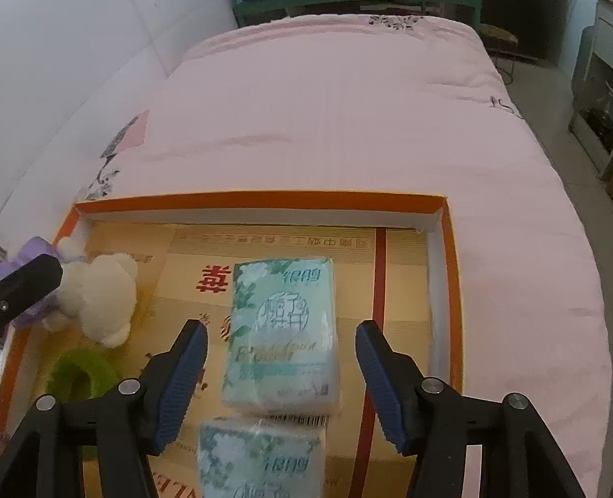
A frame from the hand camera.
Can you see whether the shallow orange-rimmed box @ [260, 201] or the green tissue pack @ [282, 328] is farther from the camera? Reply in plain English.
In terms of distance to the camera, between the shallow orange-rimmed box @ [260, 201] and the green tissue pack @ [282, 328] the larger belongs to the shallow orange-rimmed box.
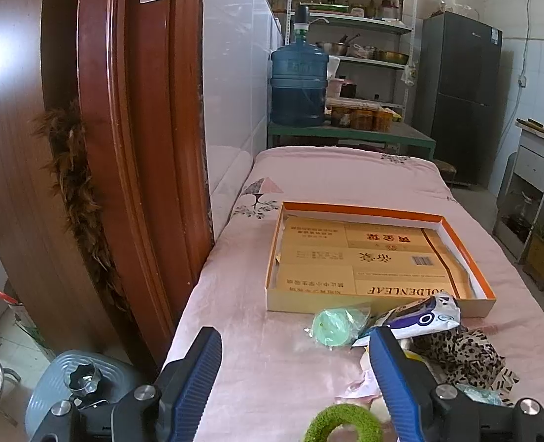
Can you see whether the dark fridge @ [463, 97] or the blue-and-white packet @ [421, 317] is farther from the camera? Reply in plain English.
In terms of distance to the camera, between the dark fridge @ [463, 97] and the blue-and-white packet @ [421, 317] the larger belongs to the dark fridge.
